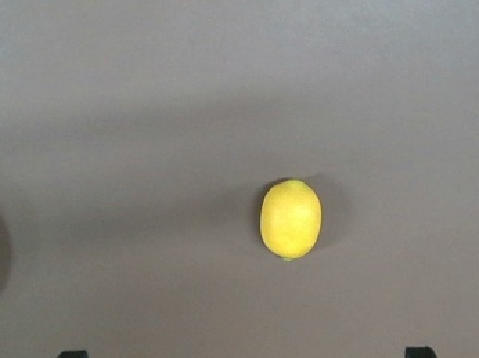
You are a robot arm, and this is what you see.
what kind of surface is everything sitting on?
it's a plain, flat, greyish surface.
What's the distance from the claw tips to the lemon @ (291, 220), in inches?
14.8 inches
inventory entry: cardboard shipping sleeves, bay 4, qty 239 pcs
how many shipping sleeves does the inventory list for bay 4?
the inventory lists 239 pcs of shipping sleeves in bay 4.
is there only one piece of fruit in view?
yes, just one
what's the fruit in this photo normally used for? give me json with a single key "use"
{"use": "adding sour flavor to food and drinks"}
